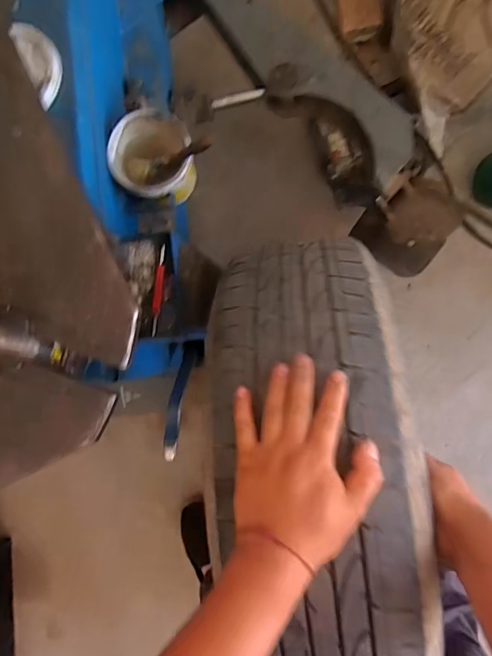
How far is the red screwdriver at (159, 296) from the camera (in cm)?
63.3
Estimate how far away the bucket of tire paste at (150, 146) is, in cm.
70.8
